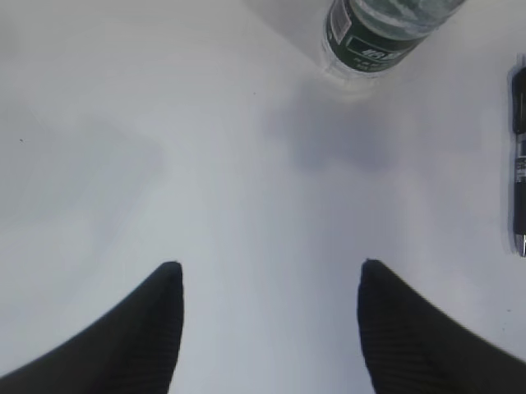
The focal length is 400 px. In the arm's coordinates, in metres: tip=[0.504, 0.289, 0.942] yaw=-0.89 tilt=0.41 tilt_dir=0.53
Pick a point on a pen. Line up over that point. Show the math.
Pen: pixel (519, 80)
Spot straight below the gripper: (252, 239)
Gap right in the image ≈ 0.185 m
Gap up in the image ≈ 0.111 m
Image right, in the arm's axes = (cos(yaw), sin(yaw)) = (cos(-0.89), sin(-0.89)) = (0.629, -0.777)
Image up, in the arm's axes = (-sin(yaw), cos(yaw)) = (0.777, 0.629)
Move = gap right × image right + gap up × image up = 0.185 × (0.629, -0.777) + 0.111 × (0.777, 0.629) = (0.203, -0.074) m
Target = tip + move = (0.504, 0.289) + (0.203, -0.074) = (0.707, 0.215) m
Distance to move = √(0.203² + (-0.074)²) = 0.216 m
Lined up to begin with (within 0.02 m)? 0.216 ≥ 0.02, so no
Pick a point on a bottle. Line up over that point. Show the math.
Bottle: pixel (370, 34)
Spot straight below the gripper: (252, 239)
Gap right in the image ≈ 0.057 m
Gap up in the image ≈ 0.112 m
Image right, in the arm's axes = (cos(yaw), sin(yaw)) = (cos(-0.89), sin(-0.89)) = (0.629, -0.777)
Image up, in the arm's axes = (-sin(yaw), cos(yaw)) = (0.777, 0.629)
Move = gap right × image right + gap up × image up = 0.057 × (0.629, -0.777) + 0.112 × (0.777, 0.629) = (0.123, 0.026) m
Target = tip + move = (0.504, 0.289) + (0.123, 0.026) = (0.627, 0.315) m
Distance to move = √(0.123² + 0.026²) = 0.126 m
Lined up to begin with (within 0.02 m)? 0.126 ≥ 0.02, so no
